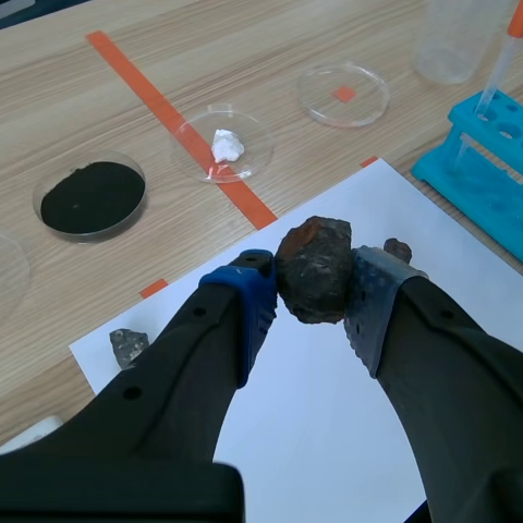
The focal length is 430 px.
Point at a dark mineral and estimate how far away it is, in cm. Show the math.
Position in the image: (315, 256)
Edges: (314, 217), (314, 323)
Size in the image = 323 − 217 = 106 px
Actual size ≈ 3.3 cm
Distance from the camera = focal length × actual size / size in the image = 430 × 3.3 / 106 = 13.4 cm
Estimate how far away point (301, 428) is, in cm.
26.3
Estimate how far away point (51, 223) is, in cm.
33.2
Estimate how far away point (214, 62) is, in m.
0.447
